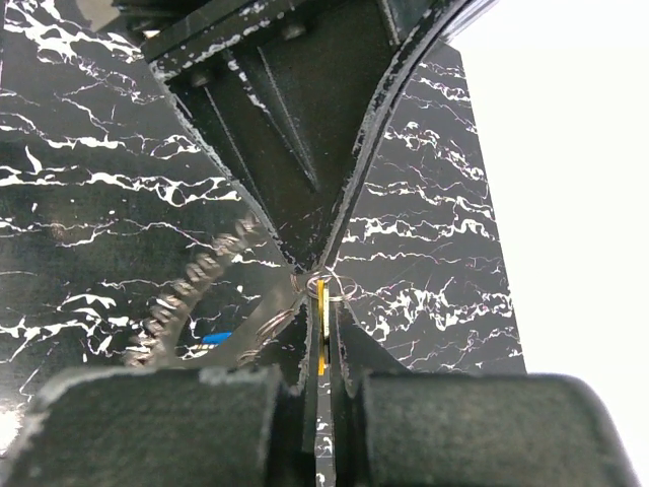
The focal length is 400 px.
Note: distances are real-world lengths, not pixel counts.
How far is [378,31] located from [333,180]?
41 mm

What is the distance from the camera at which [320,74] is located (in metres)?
0.101

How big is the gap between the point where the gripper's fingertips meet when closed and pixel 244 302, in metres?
0.259

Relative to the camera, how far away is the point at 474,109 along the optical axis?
0.772 m

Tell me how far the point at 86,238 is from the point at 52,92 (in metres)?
0.131

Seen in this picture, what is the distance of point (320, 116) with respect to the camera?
0.107 metres

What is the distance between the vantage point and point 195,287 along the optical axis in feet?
1.206

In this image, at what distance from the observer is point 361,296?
19.08 inches

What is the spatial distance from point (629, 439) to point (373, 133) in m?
0.671

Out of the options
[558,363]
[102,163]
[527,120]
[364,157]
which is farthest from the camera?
[527,120]

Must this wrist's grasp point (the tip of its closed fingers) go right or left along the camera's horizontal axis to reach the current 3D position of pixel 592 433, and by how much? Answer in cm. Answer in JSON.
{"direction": "right", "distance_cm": 2.3}

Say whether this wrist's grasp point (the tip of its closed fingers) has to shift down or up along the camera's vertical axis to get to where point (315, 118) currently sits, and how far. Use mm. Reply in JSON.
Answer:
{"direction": "up", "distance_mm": 55}

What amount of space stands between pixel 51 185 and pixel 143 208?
0.071m

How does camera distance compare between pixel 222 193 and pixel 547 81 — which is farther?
pixel 547 81

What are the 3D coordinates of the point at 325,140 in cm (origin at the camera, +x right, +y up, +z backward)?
(-0.1, 3.0, -11.0)

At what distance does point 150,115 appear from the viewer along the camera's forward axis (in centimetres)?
38.1

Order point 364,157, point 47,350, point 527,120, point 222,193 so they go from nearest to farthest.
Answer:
point 364,157 < point 47,350 < point 222,193 < point 527,120

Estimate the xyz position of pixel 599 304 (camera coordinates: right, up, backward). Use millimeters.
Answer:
(404, -85, -585)

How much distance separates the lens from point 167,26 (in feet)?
0.316

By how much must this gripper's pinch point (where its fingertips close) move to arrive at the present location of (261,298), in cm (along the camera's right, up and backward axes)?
(-6.7, -3.3, -25.6)

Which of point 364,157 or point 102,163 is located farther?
point 102,163

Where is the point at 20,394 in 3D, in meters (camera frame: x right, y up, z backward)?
(-0.217, -0.103, -0.276)

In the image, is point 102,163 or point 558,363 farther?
point 558,363

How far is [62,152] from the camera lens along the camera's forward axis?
0.329 metres

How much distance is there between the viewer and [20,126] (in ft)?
1.035

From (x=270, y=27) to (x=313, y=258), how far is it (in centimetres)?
6.9

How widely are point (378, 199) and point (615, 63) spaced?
0.412 metres
